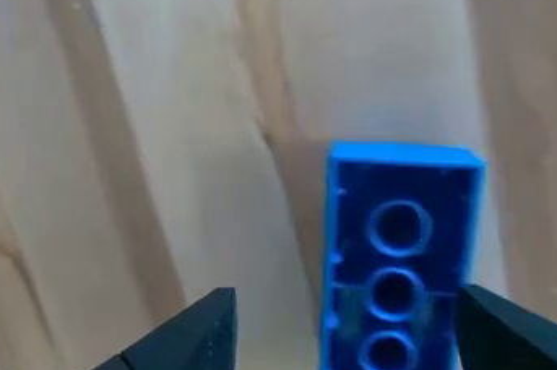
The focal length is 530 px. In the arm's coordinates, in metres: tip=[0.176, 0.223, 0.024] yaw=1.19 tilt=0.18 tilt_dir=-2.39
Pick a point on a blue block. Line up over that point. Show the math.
Blue block: at (398, 307)
Spot straight below the gripper: (358, 280)
Error right in the image ≈ 0.010 m
Error up in the image ≈ -0.006 m
Image right, in the arm's axes = (cos(yaw), sin(yaw)) = (cos(1.19), sin(1.19)) = (0.372, 0.928)
Image up, in the arm's axes = (-sin(yaw), cos(yaw)) = (-0.928, 0.372)
Move = error right × image right + error up × image up = 0.010 × (0.372, 0.928) + (-0.006) × (-0.928, 0.372) = (0.009, 0.007) m
Goal = tip + move = (0.176, 0.223) + (0.009, 0.007) = (0.185, 0.230) m
Length of the move = √(0.009² + 0.007²) = 0.011 m
Lined up to begin with (within 0.02 m)? 0.011 < 0.02, so yes
